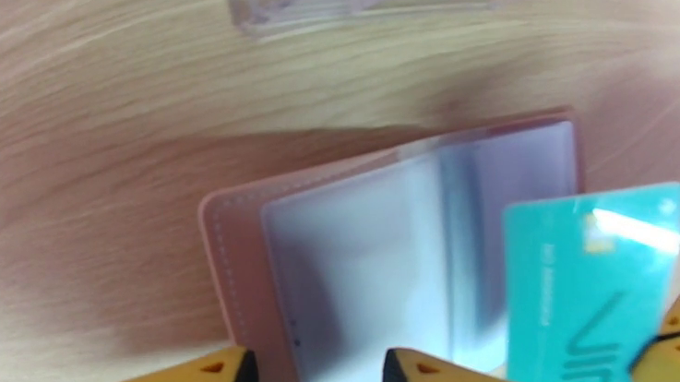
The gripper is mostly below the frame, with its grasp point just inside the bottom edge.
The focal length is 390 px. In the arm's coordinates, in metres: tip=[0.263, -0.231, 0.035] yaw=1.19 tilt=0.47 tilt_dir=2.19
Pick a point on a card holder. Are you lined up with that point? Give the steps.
Card holder: pixel (348, 259)
Spot straight below the gripper: (301, 327)
Gap right in the image ≈ 0.015 m
Gap up in the image ≈ 0.020 m
Image right, in the arm's axes = (cos(yaw), sin(yaw)) = (cos(1.19), sin(1.19)) = (0.372, 0.928)
Image up, in the arm's axes = (-sin(yaw), cos(yaw)) = (-0.928, 0.372)
Move = gap right · image right + gap up · image up = 0.015 · (0.372, 0.928) + 0.020 · (-0.928, 0.372) = (-0.013, 0.021) m
New position = tip + move = (0.263, -0.231) + (-0.013, 0.021) = (0.250, -0.210) m
Length of the move = √((-0.013)² + 0.021²) = 0.025 m
Lined up (within 0.02 m)? 0.025 ≥ 0.02, so no
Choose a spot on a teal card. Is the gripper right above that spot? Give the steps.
Teal card: pixel (589, 257)
Spot straight below the gripper: (301, 327)
Gap right in the image ≈ 0.073 m
Gap up in the image ≈ 0.025 m
Image right, in the arm's axes = (cos(yaw), sin(yaw)) = (cos(1.19), sin(1.19)) = (0.372, 0.928)
Image up, in the arm's axes = (-sin(yaw), cos(yaw)) = (-0.928, 0.372)
Move = gap right · image right + gap up · image up = 0.073 · (0.372, 0.928) + 0.025 · (-0.928, 0.372) = (0.004, 0.077) m
New position = tip + move = (0.263, -0.231) + (0.004, 0.077) = (0.267, -0.154) m
Length of the move = √(0.004² + 0.077²) = 0.077 m
Lined up (within 0.02 m)? 0.077 ≥ 0.02, so no
